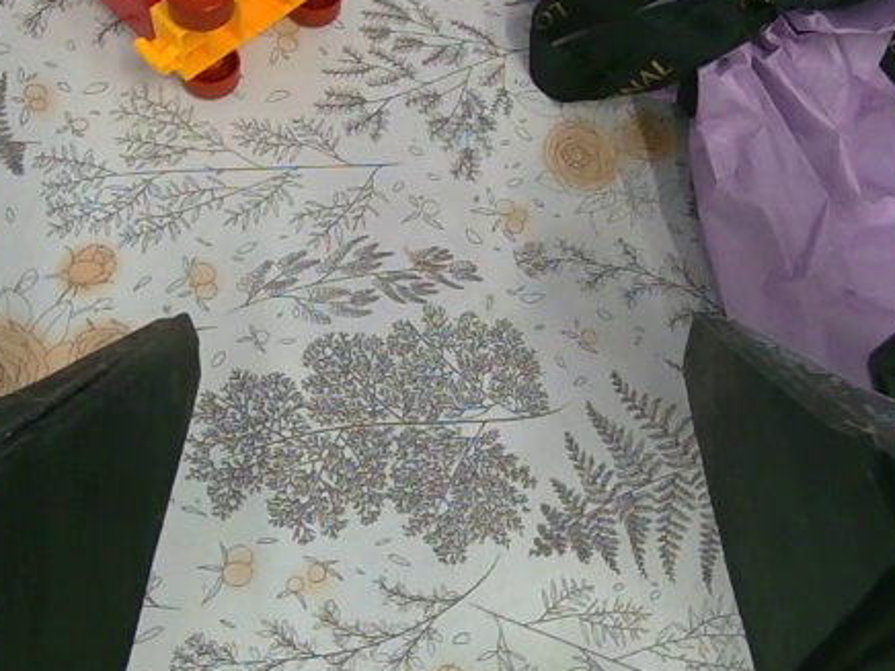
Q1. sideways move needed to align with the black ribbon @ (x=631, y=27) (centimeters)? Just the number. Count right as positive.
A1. 8.7

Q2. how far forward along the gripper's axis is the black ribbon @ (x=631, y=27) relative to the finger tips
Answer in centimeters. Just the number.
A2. 26.0

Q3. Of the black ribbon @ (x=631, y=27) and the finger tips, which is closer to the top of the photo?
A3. the black ribbon @ (x=631, y=27)

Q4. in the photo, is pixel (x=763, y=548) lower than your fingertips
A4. yes

